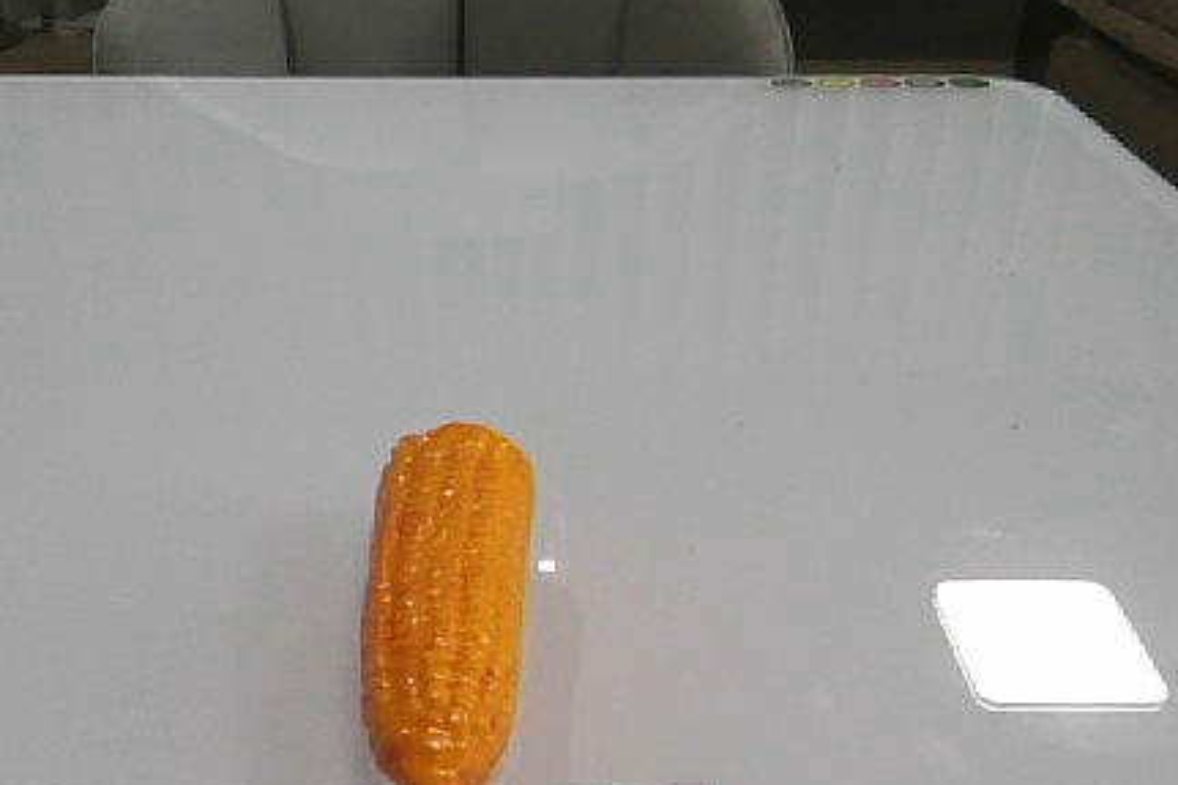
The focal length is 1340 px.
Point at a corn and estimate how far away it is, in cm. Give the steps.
Pixel: (449, 605)
Endpoints: (368, 600), (526, 615)
Apparent size = √((526 - 368)² + (615 - 600)²) = 159 px
Physical size ≈ 4.0 cm
Depth = focal length × physical size / apparent size = 1340 × 4.0 / 159 = 33.7 cm
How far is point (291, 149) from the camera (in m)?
0.74
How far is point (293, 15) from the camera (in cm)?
97.6
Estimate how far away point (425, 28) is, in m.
1.00
